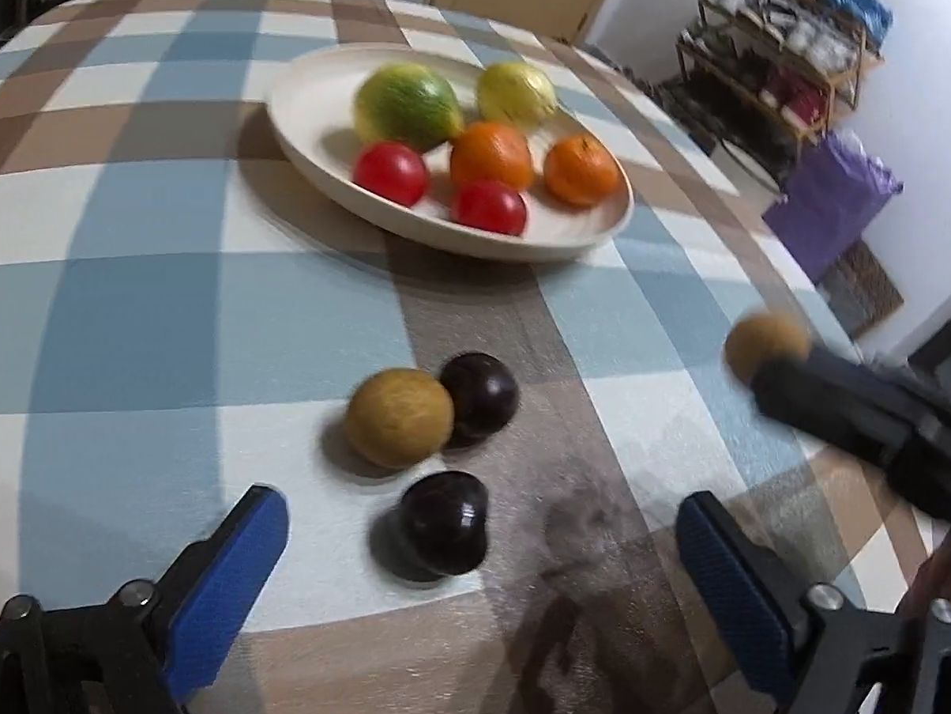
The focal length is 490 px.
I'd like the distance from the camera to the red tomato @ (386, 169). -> 17.7 cm
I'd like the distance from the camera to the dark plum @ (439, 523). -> 11.1 cm
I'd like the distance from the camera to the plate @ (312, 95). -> 22.5 cm
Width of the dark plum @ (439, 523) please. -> 2.2 cm
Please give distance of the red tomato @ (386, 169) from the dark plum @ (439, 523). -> 13.2 cm
